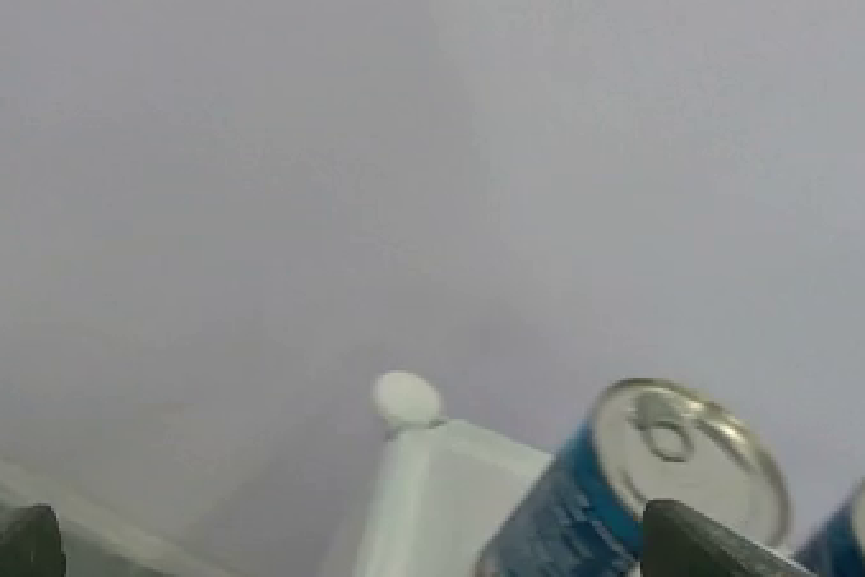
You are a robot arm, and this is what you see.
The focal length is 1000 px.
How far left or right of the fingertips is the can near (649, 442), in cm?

Right by 11.4 centimeters

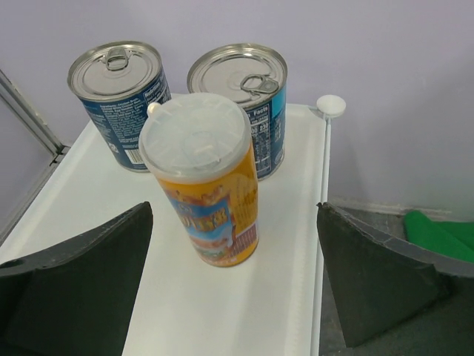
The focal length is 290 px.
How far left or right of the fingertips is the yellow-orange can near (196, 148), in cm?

Left by 2.0 centimeters

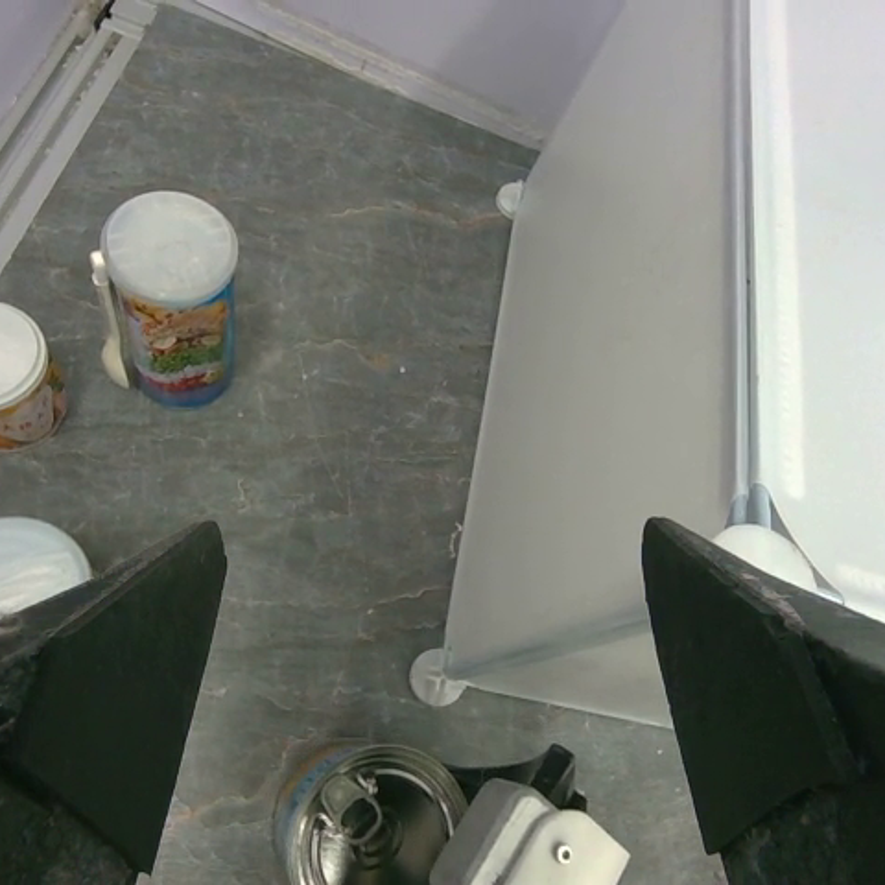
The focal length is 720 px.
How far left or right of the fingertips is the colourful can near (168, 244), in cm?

Left by 13.4 centimeters

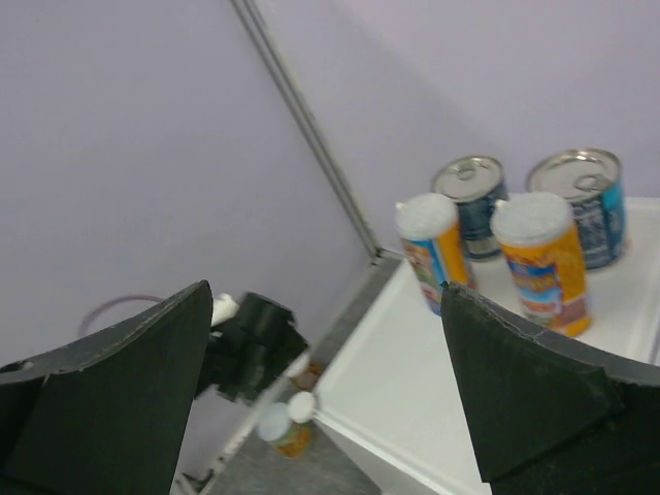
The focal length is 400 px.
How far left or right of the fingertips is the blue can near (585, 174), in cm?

Right by 26.2 centimeters

